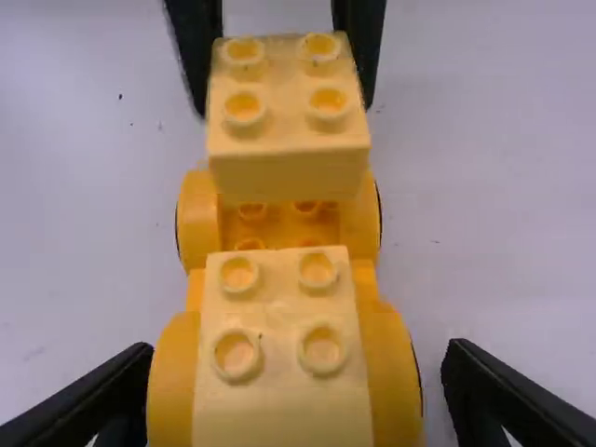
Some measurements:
how far left-right is the block at [289, 139] relative to the hand
=> 0.1 in left
As viewed from the wrist camera, by how much is the block at [289, 139] above or below the gripper's line?
=> 2.3 in up
From the camera, how far is the block at [289, 139]?
=> 2.8 in
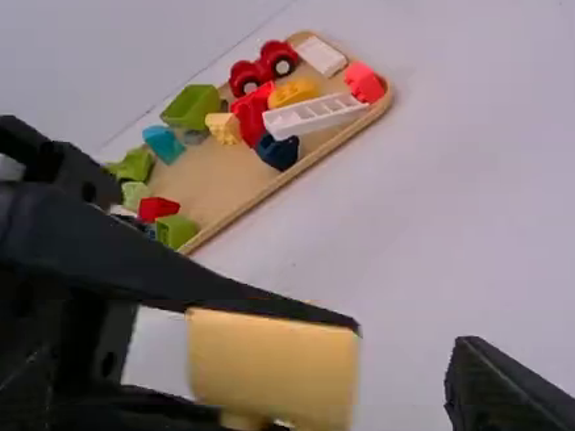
As viewed from the wrist camera, by how much is the yellow block at [263, 369] above or below the gripper's line?
=> 0.1 in down
From the camera, how far is the yellow block at [263, 369]?
=> 3.9 in
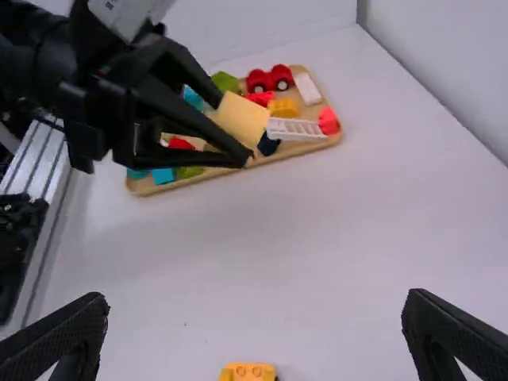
As viewed from the wrist camera, by how much is the yellow block at [242, 118] above or below the gripper's line?
=> 1.2 in up
From the camera, how far is the yellow block at [242, 118]?
=> 7.8 in
